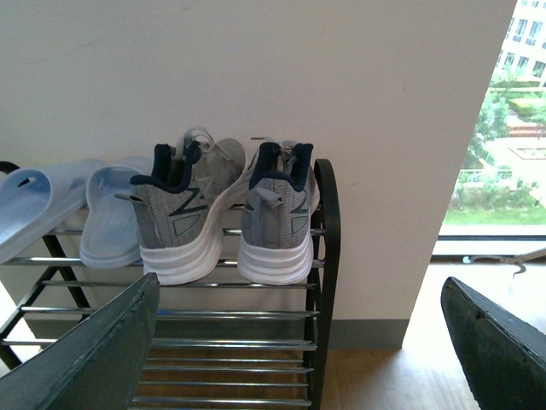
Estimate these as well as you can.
How far does pixel x=473, y=283 lie from the point of view of this shot? Reply in plain English.
1.010 metres, roughly.
How far back from the lens is pixel x=357, y=20? Reply in plain English.
Estimated at 0.418 metres.
what is distance between pixel x=339, y=396 and pixel x=21, y=236
Reply in plain English.
That's roughly 0.679 metres.
Is pixel x=437, y=208 at less than 1 metre from the camera?
Yes
Work out how far pixel x=269, y=240 is from the camera's viewpoint. Reply in plain English.
Roughly 0.345 metres from the viewpoint.
Checking: how far is pixel x=339, y=396 from my camera right now? Reply in plain English.
Depth: 0.739 metres.
Guess how far pixel x=119, y=344 is from the lens. Reply in plain English.
0.077 metres.
Let me know the depth of pixel x=21, y=236. Reply in plain English.
Estimated at 0.361 metres.
